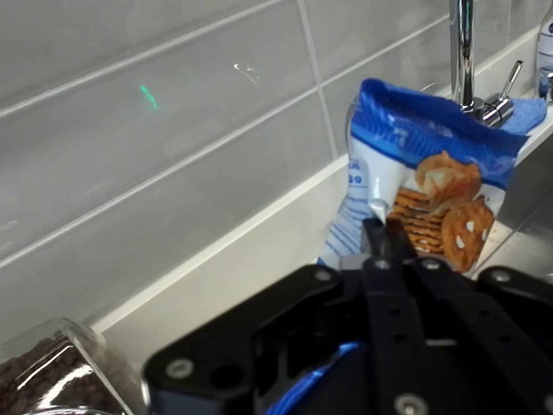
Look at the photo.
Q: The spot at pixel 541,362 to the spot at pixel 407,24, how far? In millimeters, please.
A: ~551 mm
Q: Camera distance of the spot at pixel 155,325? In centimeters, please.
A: ~45.6 cm
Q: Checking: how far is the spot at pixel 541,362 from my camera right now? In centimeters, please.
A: ~7.6 cm
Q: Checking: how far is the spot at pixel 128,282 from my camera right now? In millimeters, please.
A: ~442 mm
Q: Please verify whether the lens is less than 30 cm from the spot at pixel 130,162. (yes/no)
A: no
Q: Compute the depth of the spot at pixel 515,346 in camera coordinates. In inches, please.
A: ~3.2 in
